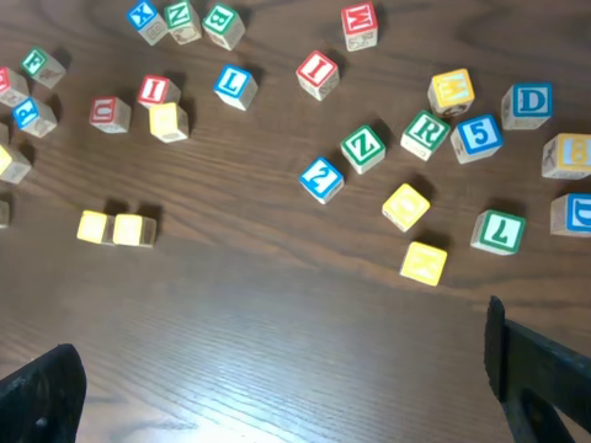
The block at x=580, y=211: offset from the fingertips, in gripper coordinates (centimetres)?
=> Right 24.5 centimetres, down 5.4 centimetres, forward 22.1 centimetres
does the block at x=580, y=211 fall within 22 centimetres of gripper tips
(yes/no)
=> No
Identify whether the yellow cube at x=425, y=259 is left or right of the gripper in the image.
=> Right
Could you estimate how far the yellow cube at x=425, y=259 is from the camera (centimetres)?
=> 33.9 centimetres
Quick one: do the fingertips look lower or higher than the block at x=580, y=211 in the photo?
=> Lower
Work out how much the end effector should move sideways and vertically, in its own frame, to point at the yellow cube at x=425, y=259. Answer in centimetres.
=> Right 12.9 centimetres, down 10.0 centimetres
